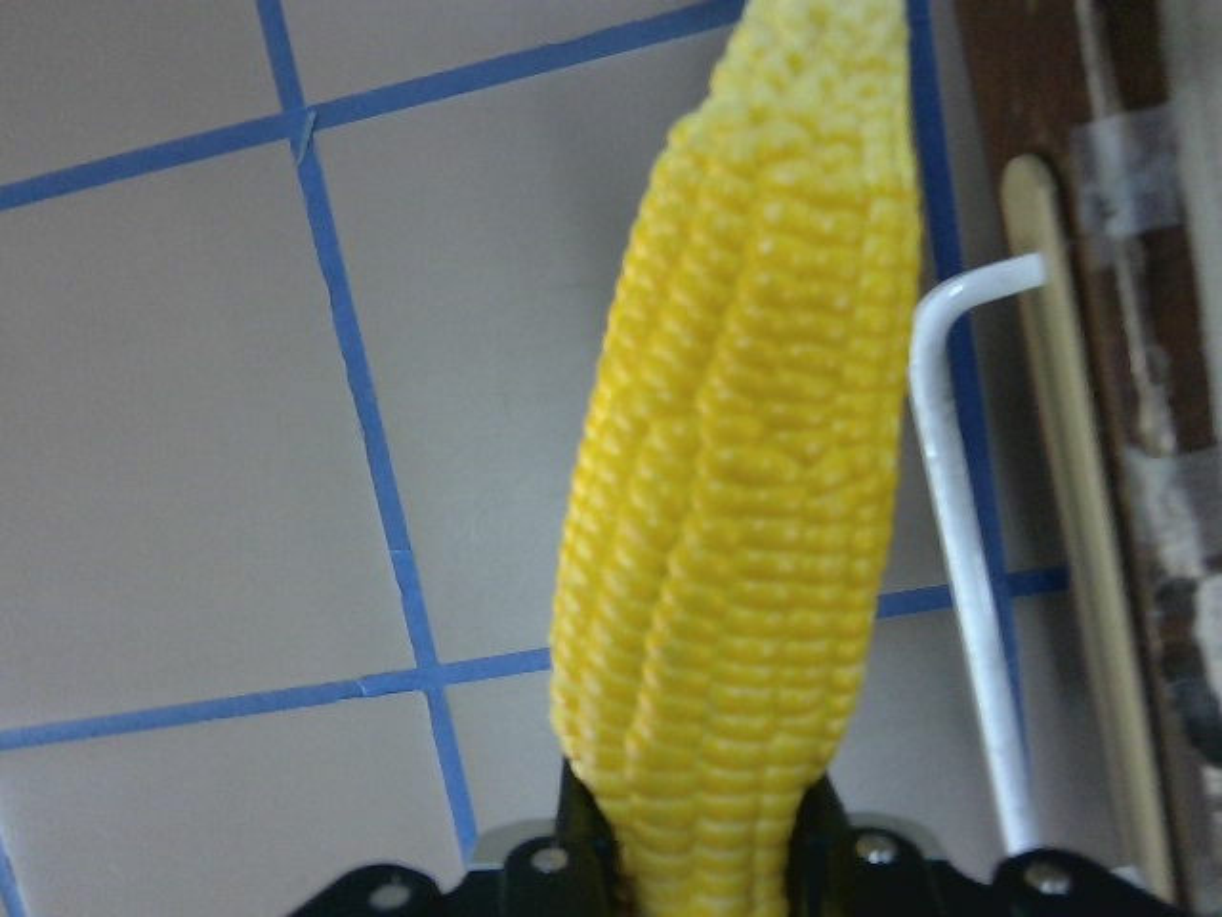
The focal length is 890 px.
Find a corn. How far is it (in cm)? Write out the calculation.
Pixel: (728, 526)
Edges: (586, 422), (894, 481)
Apparent size = √((894 − 586)² + (481 − 422)²) = 314 px
Actual size ≈ 4.3 cm
Depth = focal length × actual size ÷ apparent size = 890 × 4.3 ÷ 314 = 12.2 cm
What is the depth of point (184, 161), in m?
0.36
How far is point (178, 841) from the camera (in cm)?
42.2
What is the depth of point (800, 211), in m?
0.11
